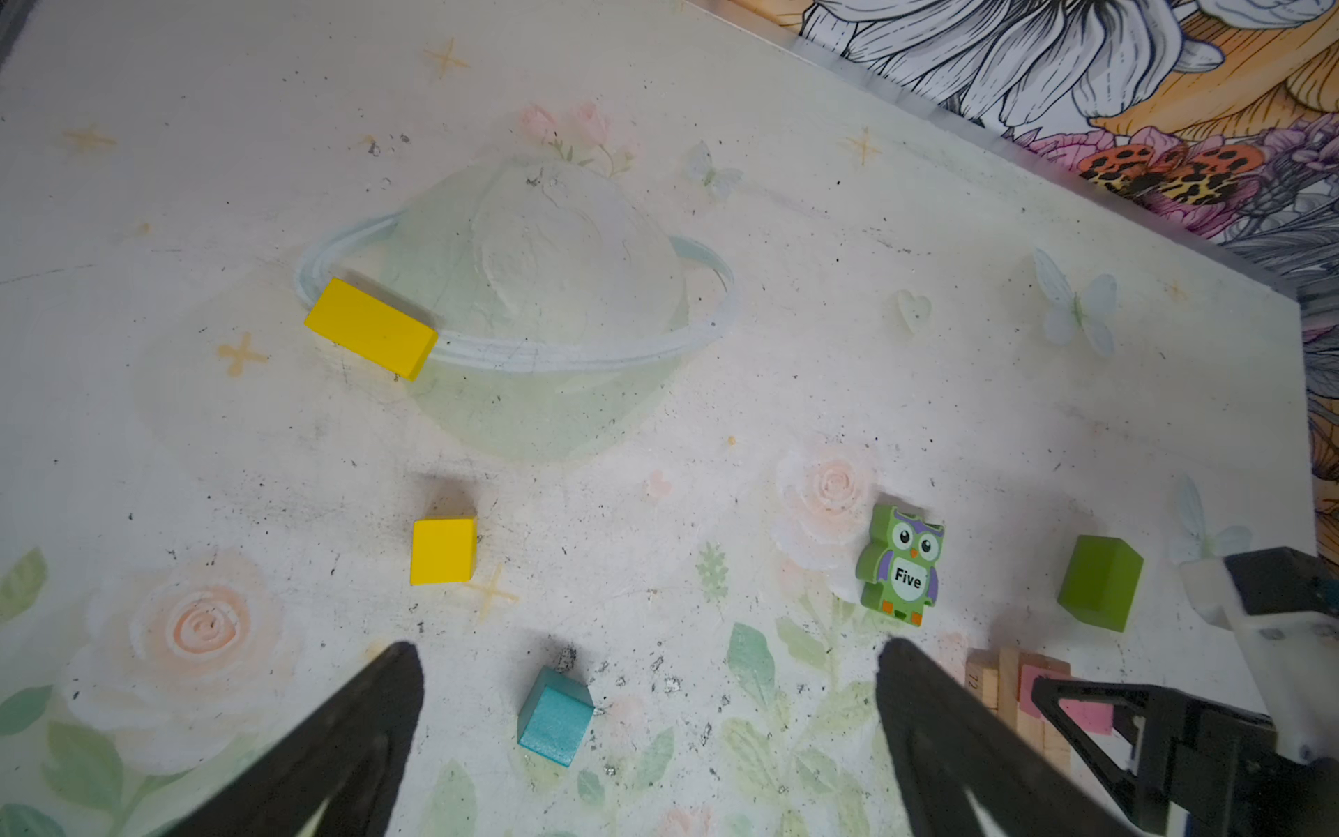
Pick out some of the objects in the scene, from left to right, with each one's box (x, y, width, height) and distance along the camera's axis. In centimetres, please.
- yellow rectangular block: [305, 278, 132, 103], 26.5 cm
- yellow cube: [410, 518, 66, 67], 24.7 cm
- teal block: [517, 667, 76, 100], 25.0 cm
- green owl toy: [856, 504, 88, 123], 32.9 cm
- pink block: [1018, 665, 96, 70], 31.3 cm
- green block: [1058, 535, 86, 97], 36.6 cm

